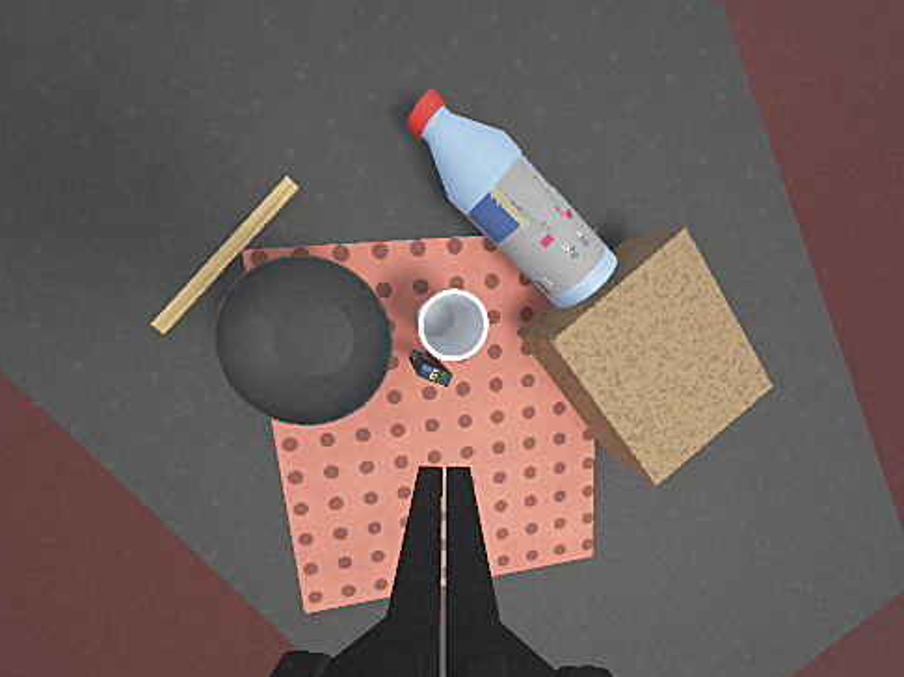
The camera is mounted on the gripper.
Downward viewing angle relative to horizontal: 75 degrees
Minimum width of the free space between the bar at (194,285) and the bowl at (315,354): 3.4 centimetres
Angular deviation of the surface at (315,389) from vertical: 59 degrees
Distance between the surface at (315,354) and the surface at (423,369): 11.1 centimetres
